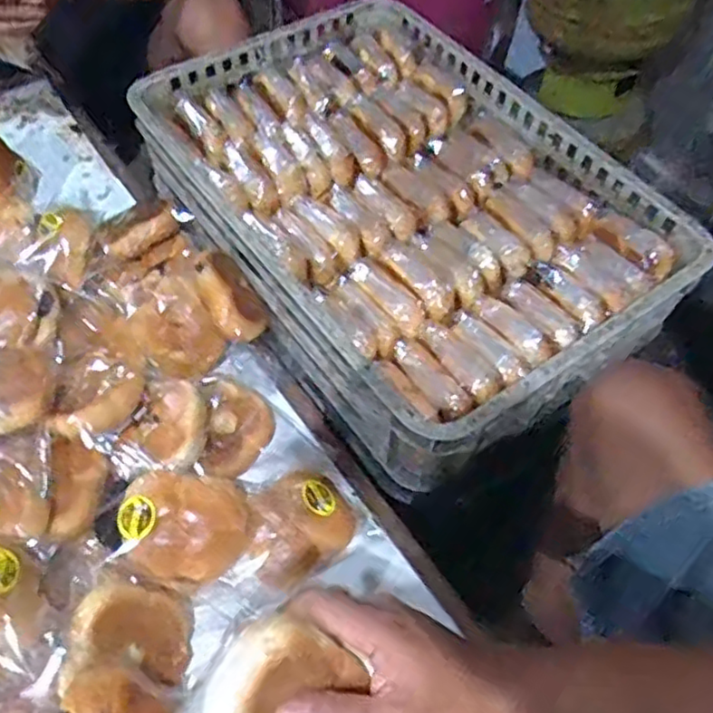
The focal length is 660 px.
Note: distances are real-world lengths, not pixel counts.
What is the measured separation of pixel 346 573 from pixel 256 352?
27.3 centimetres

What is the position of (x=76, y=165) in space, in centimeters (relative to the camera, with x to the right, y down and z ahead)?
(-39.9, -27.2, 95.8)

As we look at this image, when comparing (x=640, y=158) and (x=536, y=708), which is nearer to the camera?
(x=536, y=708)

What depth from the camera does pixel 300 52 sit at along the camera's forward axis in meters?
0.893

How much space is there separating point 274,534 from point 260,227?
0.323 m

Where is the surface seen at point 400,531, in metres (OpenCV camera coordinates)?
(0.046, 0.183, 0.690)

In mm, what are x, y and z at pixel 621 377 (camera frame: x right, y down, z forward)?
(223, 18, 557)

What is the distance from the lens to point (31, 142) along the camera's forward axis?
3.242ft

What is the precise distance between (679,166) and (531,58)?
0.340 meters

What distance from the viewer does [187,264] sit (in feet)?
2.612

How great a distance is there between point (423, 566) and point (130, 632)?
0.281m

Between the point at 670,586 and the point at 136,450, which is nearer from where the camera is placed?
the point at 670,586

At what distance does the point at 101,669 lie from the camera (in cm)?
52.0

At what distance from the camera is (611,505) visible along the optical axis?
556 millimetres

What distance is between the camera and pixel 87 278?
789 mm

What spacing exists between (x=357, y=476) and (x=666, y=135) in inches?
35.28

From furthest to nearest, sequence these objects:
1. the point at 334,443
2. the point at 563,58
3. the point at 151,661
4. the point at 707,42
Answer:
the point at 563,58
the point at 707,42
the point at 334,443
the point at 151,661

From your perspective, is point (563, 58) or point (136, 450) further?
point (563, 58)

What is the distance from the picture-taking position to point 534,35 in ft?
3.852

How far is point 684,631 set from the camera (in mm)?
482

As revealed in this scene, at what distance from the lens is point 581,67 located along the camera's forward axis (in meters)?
1.133

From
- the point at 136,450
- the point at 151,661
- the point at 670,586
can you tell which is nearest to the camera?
the point at 670,586

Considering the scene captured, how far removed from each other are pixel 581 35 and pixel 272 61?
20.49 inches
